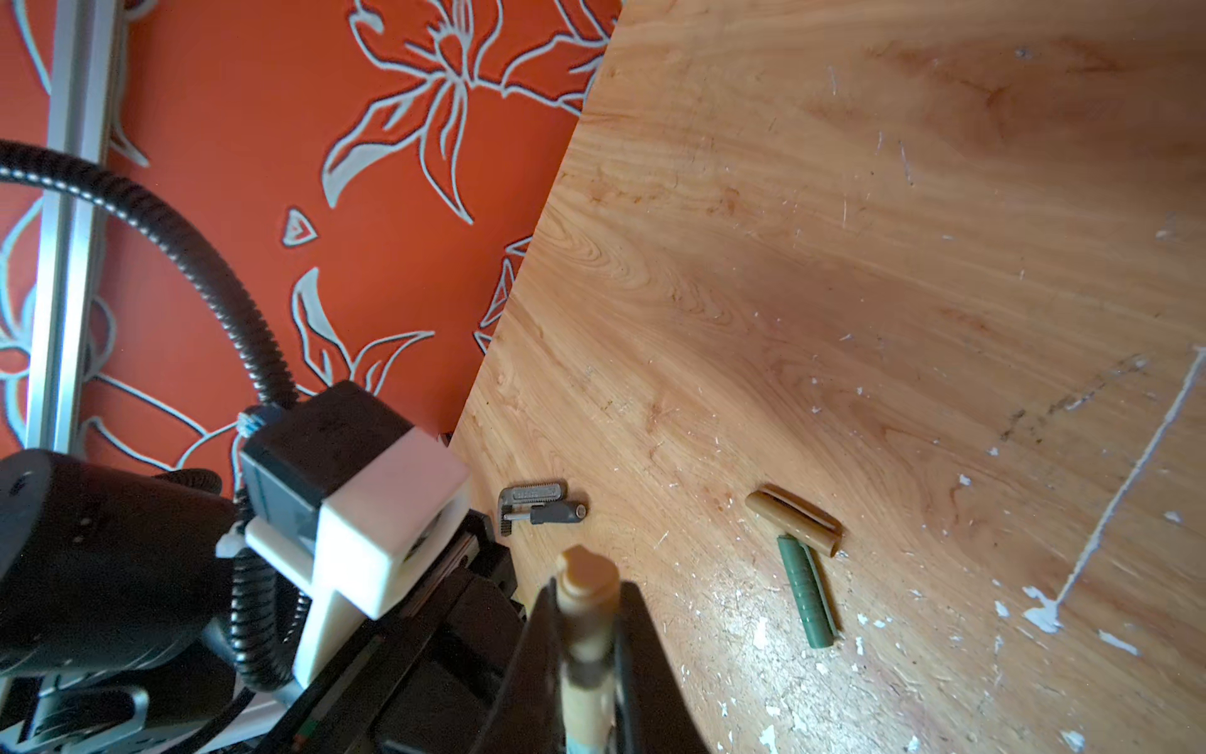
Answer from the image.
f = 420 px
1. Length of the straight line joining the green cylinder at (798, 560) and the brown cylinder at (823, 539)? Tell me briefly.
Just about 2.1 cm.
